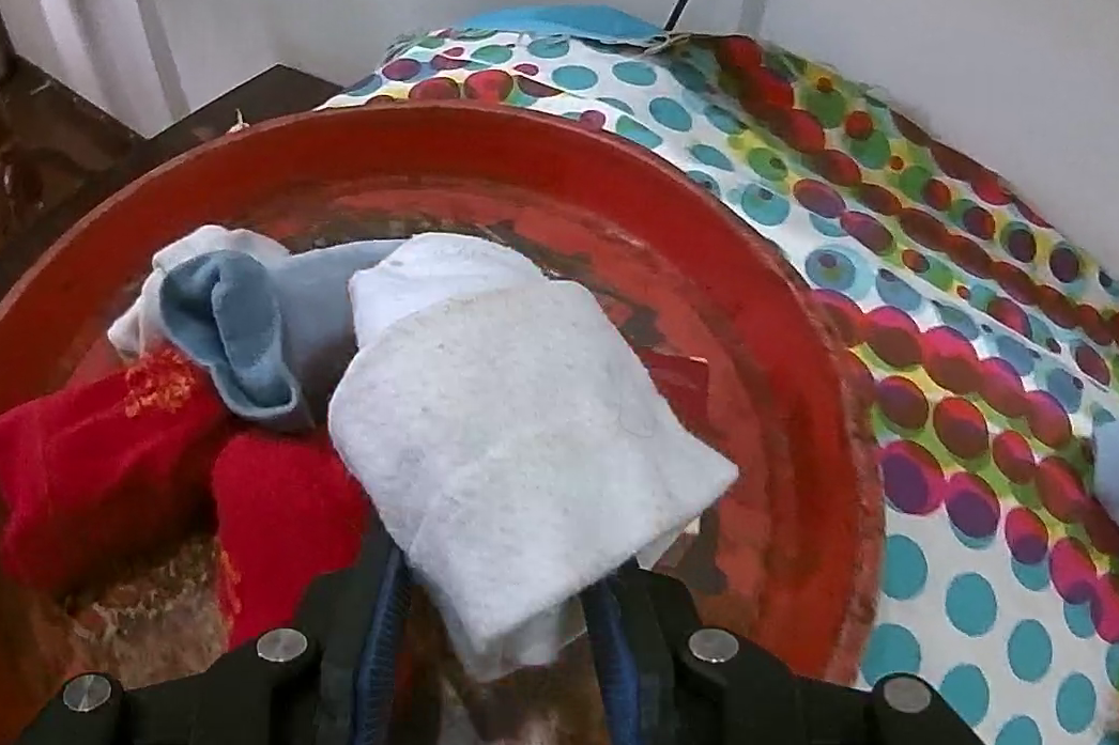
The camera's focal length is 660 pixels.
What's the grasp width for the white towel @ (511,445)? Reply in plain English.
From the image, the width of the white towel @ (511,445) is estimated at 4.8 centimetres.
